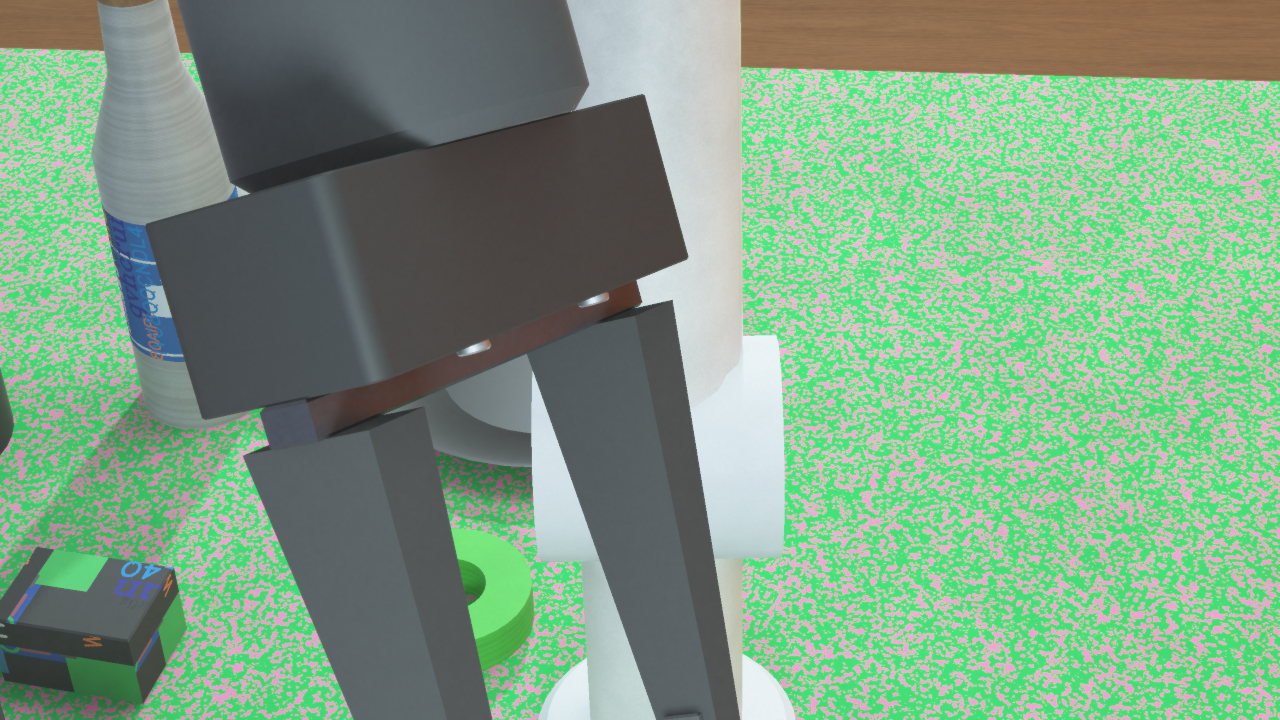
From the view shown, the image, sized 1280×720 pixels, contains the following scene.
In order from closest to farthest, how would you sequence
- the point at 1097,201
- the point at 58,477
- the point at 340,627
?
the point at 340,627 → the point at 58,477 → the point at 1097,201

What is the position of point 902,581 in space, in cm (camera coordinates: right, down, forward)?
(11.2, 9.5, 90.2)

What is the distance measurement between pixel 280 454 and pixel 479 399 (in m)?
0.718

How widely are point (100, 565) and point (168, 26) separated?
229 millimetres

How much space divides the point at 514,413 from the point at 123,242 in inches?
7.68

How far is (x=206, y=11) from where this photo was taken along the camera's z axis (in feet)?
0.975

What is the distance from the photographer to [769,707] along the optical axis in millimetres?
798

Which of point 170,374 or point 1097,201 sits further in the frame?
point 1097,201

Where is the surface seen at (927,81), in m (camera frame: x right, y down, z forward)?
(0.169, -0.164, 1.241)

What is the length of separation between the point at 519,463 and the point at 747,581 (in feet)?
0.387

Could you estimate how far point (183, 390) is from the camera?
984mm

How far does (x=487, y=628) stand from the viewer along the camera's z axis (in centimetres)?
85.9

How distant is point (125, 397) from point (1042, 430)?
437 millimetres

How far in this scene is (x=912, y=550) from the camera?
3.010ft

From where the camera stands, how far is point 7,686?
867mm

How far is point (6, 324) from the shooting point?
1.070 m

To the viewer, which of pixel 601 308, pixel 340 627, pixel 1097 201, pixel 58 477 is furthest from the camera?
pixel 1097 201

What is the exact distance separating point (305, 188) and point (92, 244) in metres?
0.890

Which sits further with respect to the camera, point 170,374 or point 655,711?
point 170,374

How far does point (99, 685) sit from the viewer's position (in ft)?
2.805

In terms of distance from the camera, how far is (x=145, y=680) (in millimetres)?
855

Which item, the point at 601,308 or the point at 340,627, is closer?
the point at 340,627

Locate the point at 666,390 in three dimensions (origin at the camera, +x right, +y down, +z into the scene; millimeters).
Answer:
(4, 5, 347)
